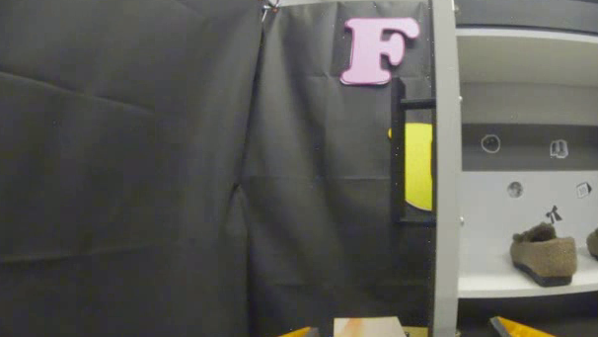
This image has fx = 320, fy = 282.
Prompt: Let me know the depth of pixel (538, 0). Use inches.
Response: 17 inches

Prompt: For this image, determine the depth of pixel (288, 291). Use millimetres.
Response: 1058 millimetres

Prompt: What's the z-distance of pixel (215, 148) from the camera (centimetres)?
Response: 104 centimetres

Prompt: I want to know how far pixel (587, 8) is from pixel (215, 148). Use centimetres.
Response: 115 centimetres

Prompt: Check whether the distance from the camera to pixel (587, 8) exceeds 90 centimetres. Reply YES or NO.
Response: NO

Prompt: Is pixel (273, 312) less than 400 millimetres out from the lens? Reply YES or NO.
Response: NO

